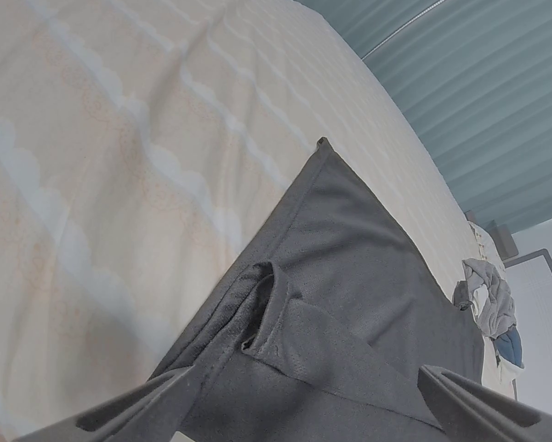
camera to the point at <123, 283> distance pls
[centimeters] Maybe 9.9 cm.
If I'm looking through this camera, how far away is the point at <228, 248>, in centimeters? About 14.3 cm.
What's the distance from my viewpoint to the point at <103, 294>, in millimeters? The point at <103, 294> sits about 91 mm away.
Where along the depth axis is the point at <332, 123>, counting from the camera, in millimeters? 336 mm from the camera.
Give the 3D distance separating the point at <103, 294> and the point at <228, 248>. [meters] 0.072 m
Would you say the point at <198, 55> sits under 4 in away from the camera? Nope.
